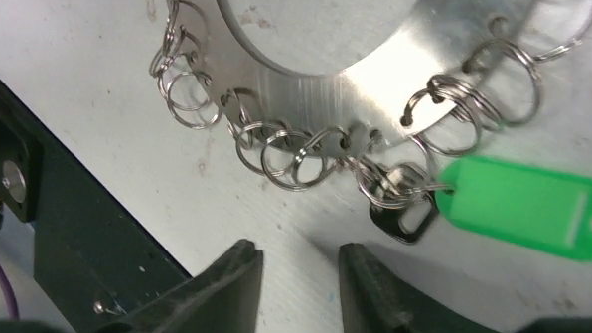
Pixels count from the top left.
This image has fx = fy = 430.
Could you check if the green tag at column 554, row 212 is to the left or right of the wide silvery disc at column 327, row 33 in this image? right
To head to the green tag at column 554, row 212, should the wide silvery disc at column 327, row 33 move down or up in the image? down
